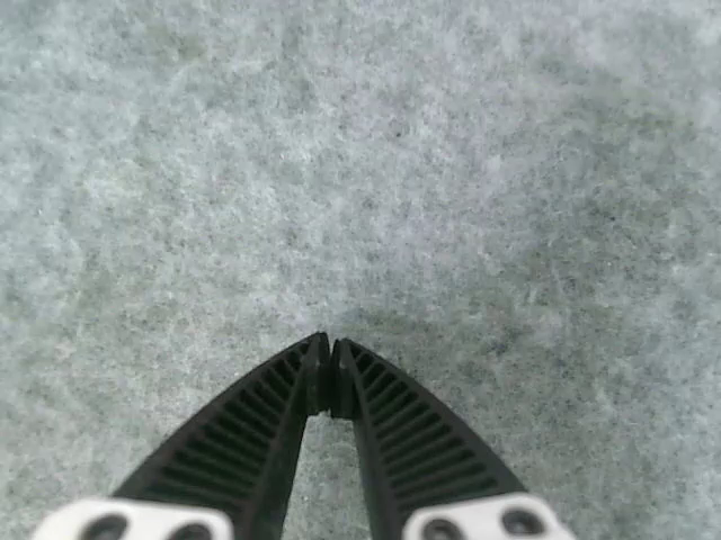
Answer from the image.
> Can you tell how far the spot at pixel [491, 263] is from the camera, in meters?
0.143 m
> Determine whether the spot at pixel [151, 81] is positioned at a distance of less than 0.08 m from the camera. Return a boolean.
False
